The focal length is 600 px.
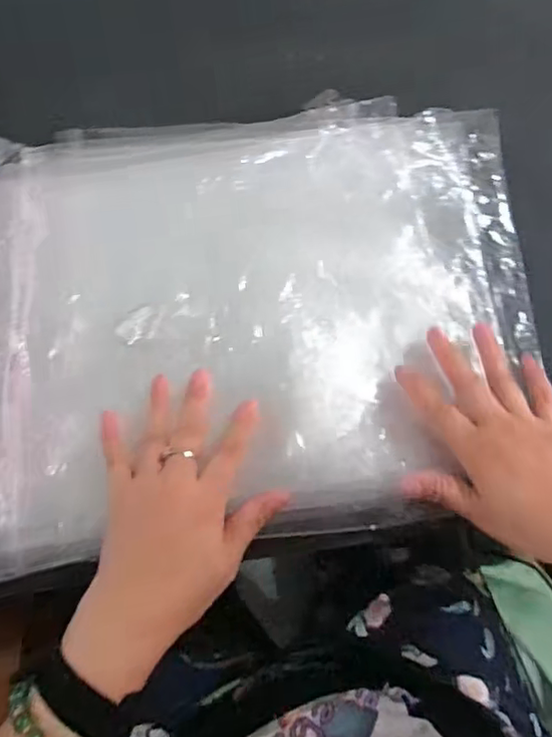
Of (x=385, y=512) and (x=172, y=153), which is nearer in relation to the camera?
(x=385, y=512)

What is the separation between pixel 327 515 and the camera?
437 millimetres

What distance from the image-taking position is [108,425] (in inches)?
17.15

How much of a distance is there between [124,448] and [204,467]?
0.057 m

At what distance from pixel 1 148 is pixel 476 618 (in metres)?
0.592

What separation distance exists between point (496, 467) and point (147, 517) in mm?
226

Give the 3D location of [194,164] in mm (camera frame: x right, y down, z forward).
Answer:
(-73, -182, 512)

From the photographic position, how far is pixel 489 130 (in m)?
0.499

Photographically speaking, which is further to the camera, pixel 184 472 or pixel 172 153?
pixel 172 153

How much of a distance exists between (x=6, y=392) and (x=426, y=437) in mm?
314

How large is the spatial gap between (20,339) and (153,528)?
0.186 metres

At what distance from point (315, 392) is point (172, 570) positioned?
157 mm

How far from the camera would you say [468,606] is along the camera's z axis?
1.899 feet

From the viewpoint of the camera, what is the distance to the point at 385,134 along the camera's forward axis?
0.500m

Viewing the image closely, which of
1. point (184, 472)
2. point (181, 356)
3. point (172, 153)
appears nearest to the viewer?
point (184, 472)

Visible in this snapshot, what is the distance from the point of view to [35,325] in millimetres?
474

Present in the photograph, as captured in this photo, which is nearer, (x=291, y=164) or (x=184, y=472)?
(x=184, y=472)

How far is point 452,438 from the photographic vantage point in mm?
413

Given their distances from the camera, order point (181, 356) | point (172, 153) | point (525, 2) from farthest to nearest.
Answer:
1. point (525, 2)
2. point (172, 153)
3. point (181, 356)

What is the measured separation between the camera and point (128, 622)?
15.09 inches

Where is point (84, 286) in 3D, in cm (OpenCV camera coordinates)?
(-15.6, -6.8, 48.4)

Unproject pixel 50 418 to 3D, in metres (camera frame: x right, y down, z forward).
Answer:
(-0.167, 0.035, 0.451)

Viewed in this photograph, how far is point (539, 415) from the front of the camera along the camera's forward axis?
0.429 m
